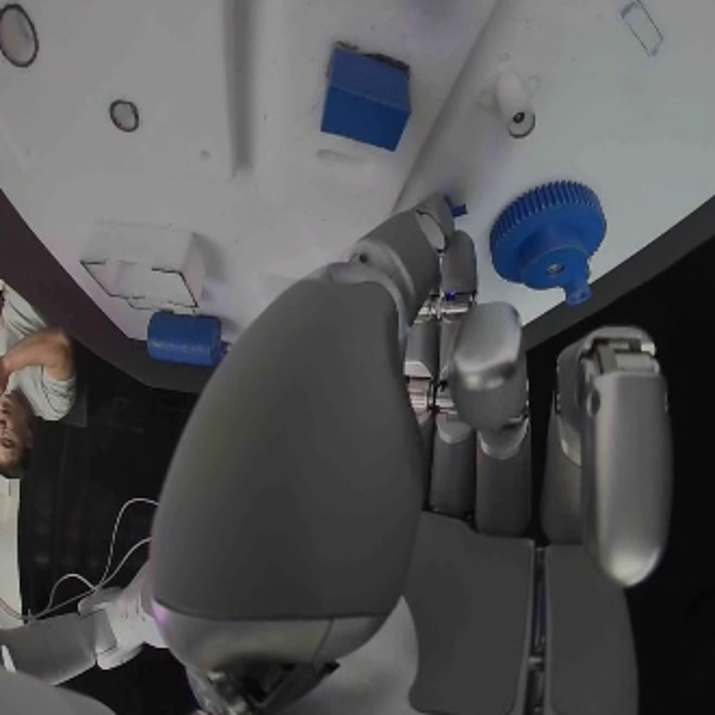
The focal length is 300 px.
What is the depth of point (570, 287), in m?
0.157
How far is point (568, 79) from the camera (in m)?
0.072
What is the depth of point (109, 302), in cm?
19.1
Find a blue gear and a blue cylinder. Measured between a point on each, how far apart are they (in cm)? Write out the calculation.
Blue gear: at (547, 237), depth ≈ 12.3 cm
Blue cylinder: at (172, 336), depth ≈ 20.2 cm
Gap in the image plane ≈ 24.3 cm
Depth gap = 20.2 − 12.3 = 7.9 cm
Total distance = √(gap in the image plane² + depth gap²) = √(24.3² + 7.9²) = 25.6 cm
